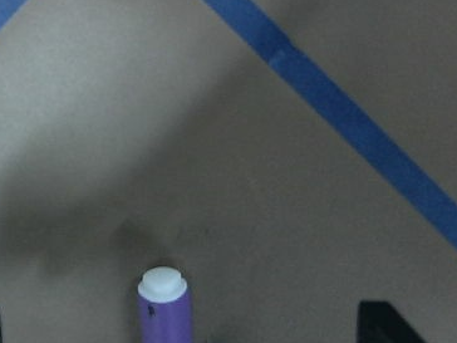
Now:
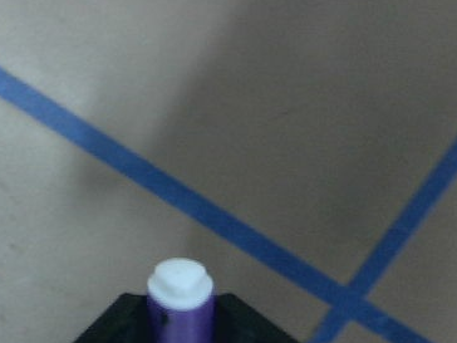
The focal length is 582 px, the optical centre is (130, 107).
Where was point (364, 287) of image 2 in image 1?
out of view
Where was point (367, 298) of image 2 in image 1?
out of view
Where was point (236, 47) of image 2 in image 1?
out of view
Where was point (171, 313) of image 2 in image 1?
on the gripper
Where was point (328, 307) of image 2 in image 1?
out of view
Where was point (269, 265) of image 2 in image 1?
out of view
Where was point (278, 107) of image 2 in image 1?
out of view
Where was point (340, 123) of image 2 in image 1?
out of view
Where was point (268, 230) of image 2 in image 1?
out of view
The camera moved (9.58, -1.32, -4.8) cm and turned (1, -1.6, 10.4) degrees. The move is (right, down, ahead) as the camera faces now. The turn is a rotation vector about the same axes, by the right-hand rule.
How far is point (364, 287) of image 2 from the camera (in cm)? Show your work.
Same point in image 1: out of view, so can't triangulate
Depth by eye ≈ 24.3 cm
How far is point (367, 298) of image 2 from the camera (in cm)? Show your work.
Same point in image 1: out of view, so can't triangulate
Depth by eye ≈ 24.3 cm
